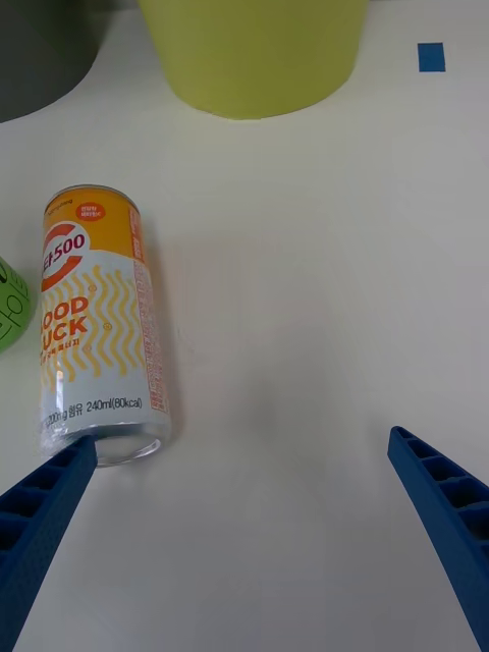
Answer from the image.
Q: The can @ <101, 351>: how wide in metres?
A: About 0.050 meters across.
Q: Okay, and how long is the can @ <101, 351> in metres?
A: About 0.138 meters, I think.
